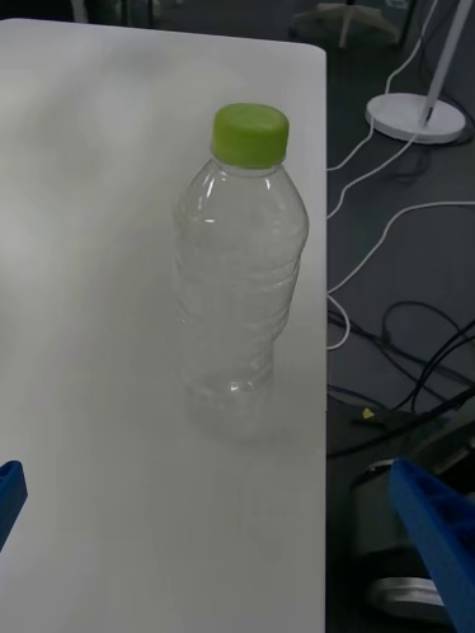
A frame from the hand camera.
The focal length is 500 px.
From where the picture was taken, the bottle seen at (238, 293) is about 23.4 centimetres away.
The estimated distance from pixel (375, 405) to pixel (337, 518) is 51.9 centimetres.
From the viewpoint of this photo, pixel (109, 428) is 32.9 centimetres away.
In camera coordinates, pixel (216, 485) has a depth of 30.7 centimetres.
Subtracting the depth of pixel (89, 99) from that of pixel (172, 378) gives -32.8 centimetres.
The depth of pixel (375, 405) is 124.7 centimetres.
